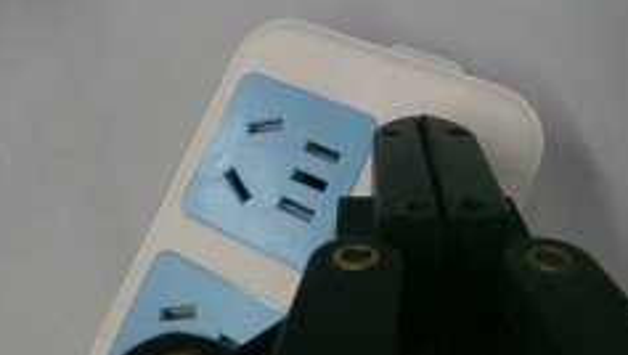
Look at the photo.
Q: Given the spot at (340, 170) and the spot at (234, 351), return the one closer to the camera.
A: The spot at (234, 351).
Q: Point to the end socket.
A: (276, 170)
